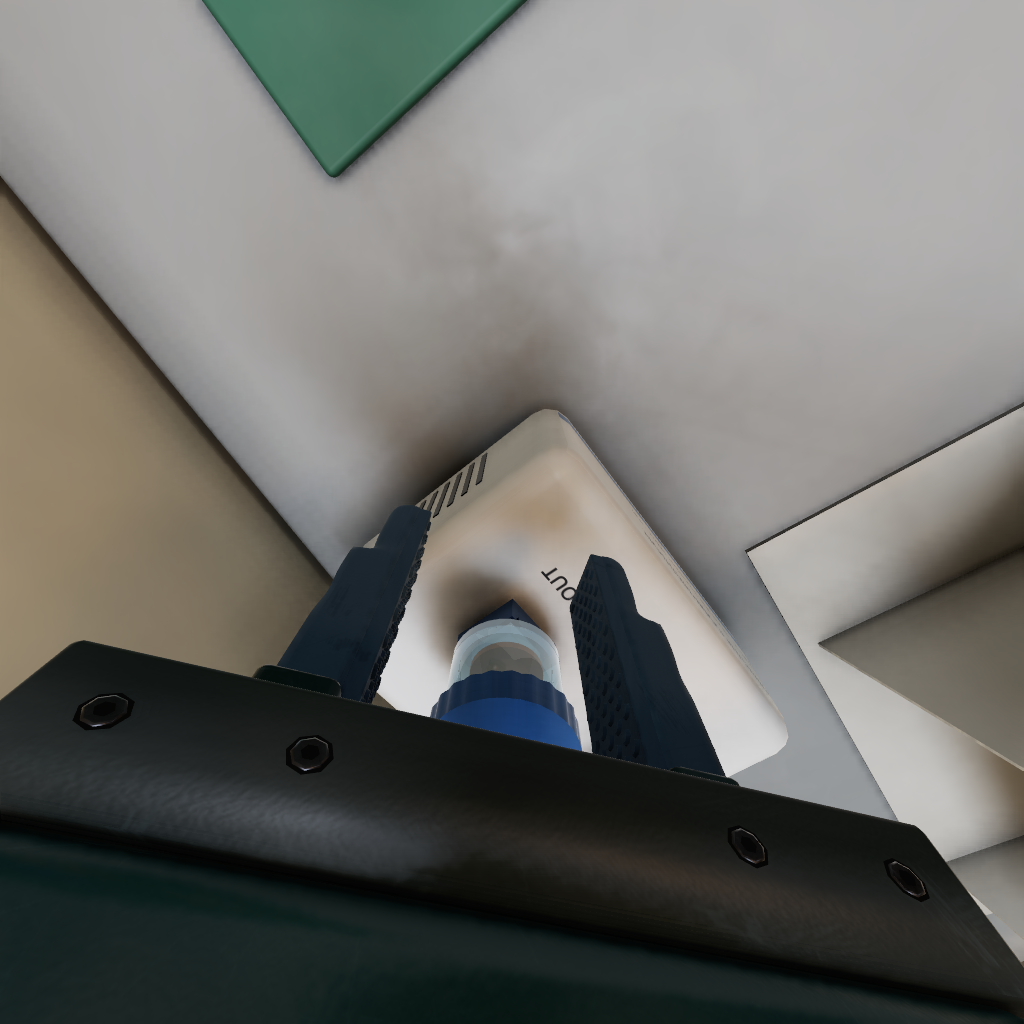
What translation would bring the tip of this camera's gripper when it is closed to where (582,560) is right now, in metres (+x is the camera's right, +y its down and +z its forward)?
(0.030, 0.004, 0.047)

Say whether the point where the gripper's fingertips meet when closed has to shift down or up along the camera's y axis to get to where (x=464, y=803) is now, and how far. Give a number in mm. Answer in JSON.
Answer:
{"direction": "down", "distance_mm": 16}

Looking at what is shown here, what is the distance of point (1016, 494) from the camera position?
0.908ft

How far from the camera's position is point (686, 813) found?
61 mm

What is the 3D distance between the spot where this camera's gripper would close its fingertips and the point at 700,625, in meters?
0.109

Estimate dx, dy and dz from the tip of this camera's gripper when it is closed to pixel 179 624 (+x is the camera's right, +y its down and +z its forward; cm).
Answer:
(-13.3, 3.1, 5.6)

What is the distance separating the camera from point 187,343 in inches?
10.04

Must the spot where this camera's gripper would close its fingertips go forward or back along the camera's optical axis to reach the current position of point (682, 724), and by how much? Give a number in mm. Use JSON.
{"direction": "back", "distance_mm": 59}

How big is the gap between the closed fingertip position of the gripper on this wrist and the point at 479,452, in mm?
132

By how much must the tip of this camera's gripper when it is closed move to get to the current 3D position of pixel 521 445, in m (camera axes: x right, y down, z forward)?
(0.007, -0.042, 0.063)

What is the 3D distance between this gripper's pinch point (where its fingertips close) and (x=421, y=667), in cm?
9.4

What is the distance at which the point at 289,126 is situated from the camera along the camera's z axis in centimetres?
21.9

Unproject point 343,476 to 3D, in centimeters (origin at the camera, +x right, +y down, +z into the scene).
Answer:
(-9.3, -2.0, 28.2)

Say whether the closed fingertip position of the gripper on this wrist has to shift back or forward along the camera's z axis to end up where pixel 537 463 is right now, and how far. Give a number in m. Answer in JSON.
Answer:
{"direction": "forward", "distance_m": 0.037}

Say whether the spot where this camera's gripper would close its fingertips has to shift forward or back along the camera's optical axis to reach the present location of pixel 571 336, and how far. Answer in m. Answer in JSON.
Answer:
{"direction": "forward", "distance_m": 0.099}

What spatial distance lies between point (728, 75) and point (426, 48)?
12.3cm

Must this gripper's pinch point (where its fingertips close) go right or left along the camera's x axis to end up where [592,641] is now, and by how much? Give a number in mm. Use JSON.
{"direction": "right", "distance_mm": 22}

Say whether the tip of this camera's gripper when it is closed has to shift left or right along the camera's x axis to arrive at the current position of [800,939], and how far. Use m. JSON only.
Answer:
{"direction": "right", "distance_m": 0.031}

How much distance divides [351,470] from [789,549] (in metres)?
0.250

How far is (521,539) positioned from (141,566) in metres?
0.153
